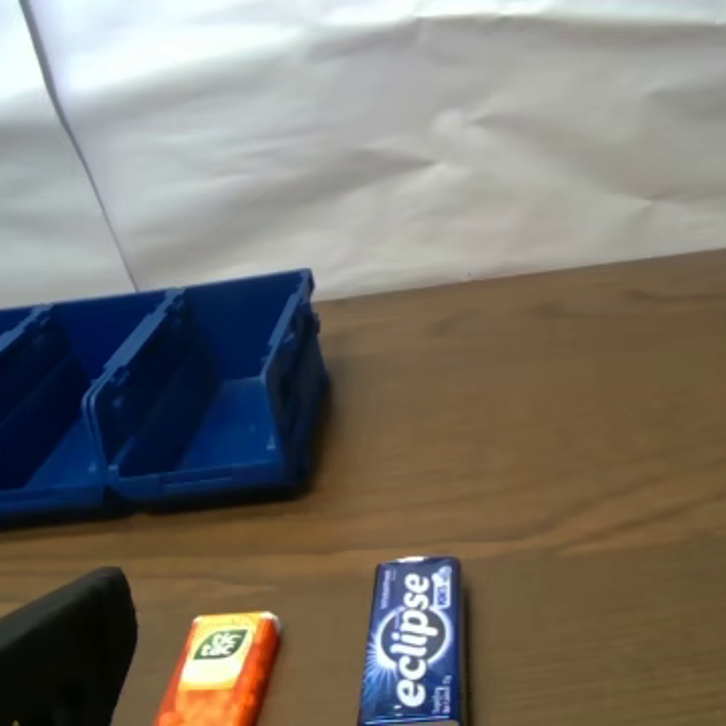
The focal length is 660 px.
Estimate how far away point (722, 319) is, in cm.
50.7
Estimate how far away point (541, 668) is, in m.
0.274
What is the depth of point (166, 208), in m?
0.575
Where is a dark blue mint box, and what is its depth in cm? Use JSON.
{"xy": [414, 664], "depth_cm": 25.7}
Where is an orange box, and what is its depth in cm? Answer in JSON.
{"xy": [212, 696], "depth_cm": 26.3}
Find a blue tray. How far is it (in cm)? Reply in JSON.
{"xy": [65, 406], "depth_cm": 47.3}
